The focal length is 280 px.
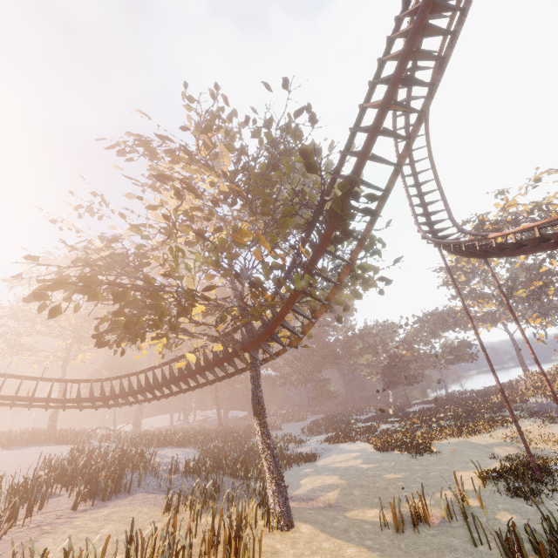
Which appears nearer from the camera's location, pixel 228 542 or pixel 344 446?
pixel 228 542

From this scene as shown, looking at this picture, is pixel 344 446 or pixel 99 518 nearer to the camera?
pixel 99 518

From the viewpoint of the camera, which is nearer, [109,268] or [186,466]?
[109,268]

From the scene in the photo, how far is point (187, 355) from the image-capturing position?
13.2 meters

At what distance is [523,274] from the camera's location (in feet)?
206

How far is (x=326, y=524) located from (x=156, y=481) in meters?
10.7

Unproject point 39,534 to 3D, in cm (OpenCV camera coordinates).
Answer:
(-804, 860, 938)

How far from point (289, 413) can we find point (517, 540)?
6888 centimetres

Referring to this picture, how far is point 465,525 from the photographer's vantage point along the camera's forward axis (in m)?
10.0

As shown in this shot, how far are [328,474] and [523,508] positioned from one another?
35.2ft

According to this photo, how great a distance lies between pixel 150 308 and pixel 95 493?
9.24 meters

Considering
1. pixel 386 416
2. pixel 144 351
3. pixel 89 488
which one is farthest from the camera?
pixel 386 416

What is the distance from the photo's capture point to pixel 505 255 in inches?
507

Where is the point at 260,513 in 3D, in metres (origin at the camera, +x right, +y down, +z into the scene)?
(-0.83, 10.32, 12.30)

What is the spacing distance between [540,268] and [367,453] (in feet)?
113

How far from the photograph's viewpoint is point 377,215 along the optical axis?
1008 cm

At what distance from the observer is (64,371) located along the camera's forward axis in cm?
3616

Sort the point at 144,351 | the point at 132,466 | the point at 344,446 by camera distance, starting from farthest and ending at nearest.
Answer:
the point at 344,446, the point at 132,466, the point at 144,351

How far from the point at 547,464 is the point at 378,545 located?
35.6 ft

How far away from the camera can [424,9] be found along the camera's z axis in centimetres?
902

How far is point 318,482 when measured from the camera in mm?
16984

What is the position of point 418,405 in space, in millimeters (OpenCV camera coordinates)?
(24283, 22152, 48719)

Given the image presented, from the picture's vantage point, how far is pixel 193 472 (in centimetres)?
1842
